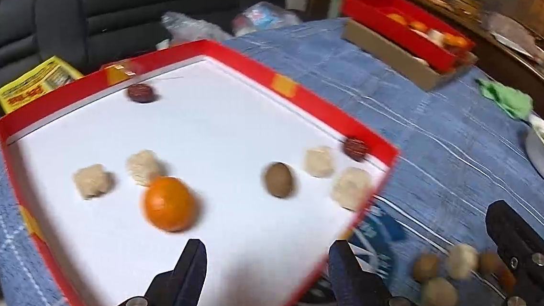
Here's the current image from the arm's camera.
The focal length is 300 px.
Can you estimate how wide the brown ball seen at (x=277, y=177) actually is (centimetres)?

Probably around 2.1 cm.

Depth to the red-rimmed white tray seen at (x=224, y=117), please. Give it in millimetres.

Somewhere near 275 mm.

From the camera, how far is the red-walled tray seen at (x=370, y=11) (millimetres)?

It's about 450 mm away.

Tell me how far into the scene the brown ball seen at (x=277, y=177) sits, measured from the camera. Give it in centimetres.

The camera is 20.7 cm from the brown ball seen at (x=277, y=177).

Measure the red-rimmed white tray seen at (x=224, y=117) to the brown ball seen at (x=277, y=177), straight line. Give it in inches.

I get 3.9 in.

